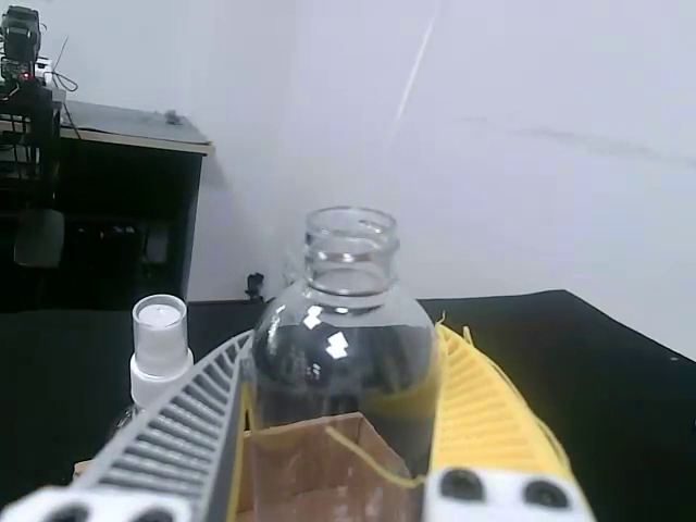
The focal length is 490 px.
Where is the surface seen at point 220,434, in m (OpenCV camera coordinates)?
(-0.022, 0.034, 0.093)

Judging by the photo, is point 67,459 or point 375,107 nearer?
point 67,459

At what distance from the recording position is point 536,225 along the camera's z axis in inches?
32.93

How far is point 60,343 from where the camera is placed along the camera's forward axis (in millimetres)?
408

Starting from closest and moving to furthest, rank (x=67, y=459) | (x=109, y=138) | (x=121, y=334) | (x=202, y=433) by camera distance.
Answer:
(x=202, y=433) → (x=67, y=459) → (x=121, y=334) → (x=109, y=138)

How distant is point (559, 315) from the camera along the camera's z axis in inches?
26.59

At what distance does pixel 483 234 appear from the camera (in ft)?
3.058

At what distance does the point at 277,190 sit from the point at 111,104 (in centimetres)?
57.7

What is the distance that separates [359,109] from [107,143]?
724 millimetres

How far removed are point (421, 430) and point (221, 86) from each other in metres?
1.666

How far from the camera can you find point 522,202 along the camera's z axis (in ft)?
2.823

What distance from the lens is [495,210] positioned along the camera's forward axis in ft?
2.983

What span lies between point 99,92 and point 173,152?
1.007 ft

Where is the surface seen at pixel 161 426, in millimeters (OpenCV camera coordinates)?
(-32, 32, 92)

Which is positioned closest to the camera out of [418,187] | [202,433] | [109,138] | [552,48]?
[202,433]

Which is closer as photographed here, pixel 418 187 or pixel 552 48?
pixel 552 48

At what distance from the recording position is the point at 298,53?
153.7cm

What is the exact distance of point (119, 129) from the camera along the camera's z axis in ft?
4.674

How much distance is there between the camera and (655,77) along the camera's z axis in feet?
2.241

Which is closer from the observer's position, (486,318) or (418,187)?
(486,318)

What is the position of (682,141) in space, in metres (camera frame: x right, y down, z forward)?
(0.459, -0.149, 0.654)

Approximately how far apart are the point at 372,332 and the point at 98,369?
13.68 inches

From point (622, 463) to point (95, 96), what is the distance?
1628 millimetres
